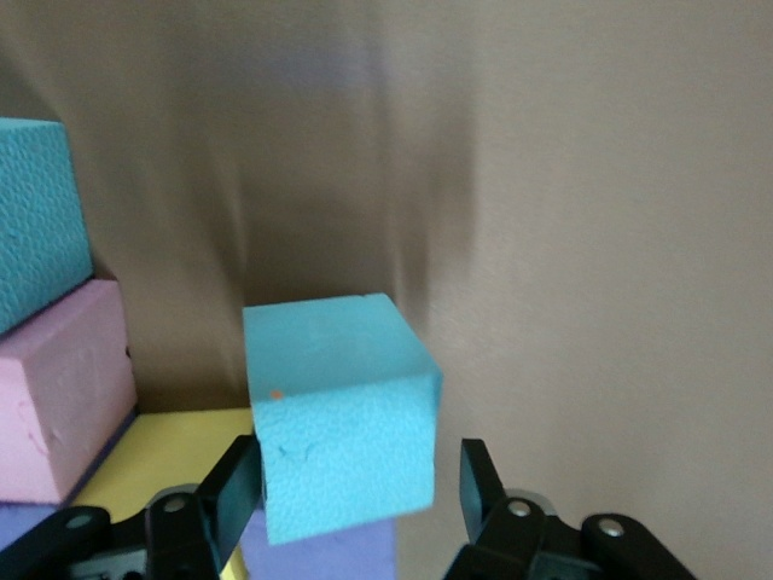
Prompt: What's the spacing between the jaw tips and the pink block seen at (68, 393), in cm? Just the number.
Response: 10.8

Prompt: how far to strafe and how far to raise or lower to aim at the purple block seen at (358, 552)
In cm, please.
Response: left by 0.2, down by 3.4

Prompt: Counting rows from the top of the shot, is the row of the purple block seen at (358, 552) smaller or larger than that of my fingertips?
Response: larger

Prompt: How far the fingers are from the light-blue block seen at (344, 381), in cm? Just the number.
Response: 4.6

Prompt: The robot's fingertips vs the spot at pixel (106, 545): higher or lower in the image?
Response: higher

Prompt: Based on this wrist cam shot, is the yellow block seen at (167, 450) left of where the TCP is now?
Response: yes

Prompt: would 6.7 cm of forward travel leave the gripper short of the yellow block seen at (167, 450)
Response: no

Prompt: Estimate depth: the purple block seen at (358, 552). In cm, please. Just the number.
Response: 17.3

